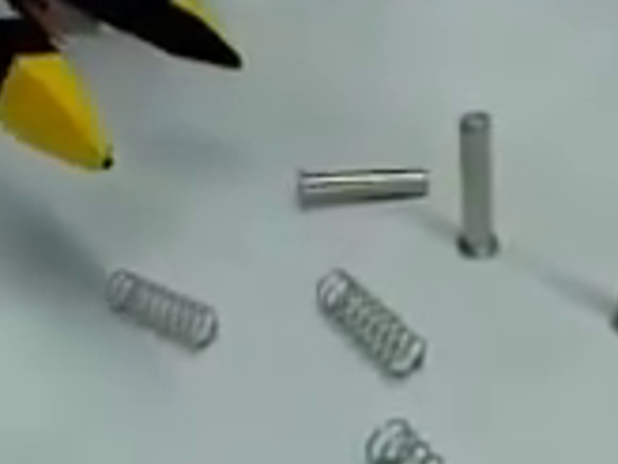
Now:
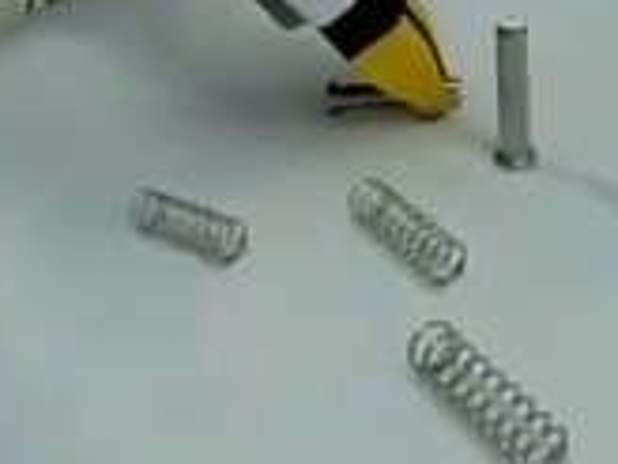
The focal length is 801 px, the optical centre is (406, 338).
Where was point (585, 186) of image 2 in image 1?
[544, 277]
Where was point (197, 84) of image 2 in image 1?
[174, 157]
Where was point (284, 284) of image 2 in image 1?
[251, 371]
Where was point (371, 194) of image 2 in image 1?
[337, 284]
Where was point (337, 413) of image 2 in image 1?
out of view
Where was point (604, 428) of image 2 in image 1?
out of view
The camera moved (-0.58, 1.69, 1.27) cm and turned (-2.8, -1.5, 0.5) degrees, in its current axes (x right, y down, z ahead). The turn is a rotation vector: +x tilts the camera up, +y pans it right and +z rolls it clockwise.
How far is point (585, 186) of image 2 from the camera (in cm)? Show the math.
Match in image 1: (544, 277)
Lens distortion: small
Corrected for the turn = (544, 277) rotated by (2.8, 1.5, -0.5) degrees = (566, 236)
Parallax in y = 236 - 186 = 50 px
Pixels from centre = 236 - 338 = -102 px
Depth = (focal length × move down - pixels from centre × move ahead) / parallax = (801 × 1.69 - (-102) × 1.27) / 50 = (1353.69 - (-129.54)) / 50 = 1483.23 / 50 = 29.7 cm
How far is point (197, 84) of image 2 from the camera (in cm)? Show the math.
Match in image 1: (174, 157)
Lens distortion: too large to triangulate
Estimated depth ≈ 40.4 cm
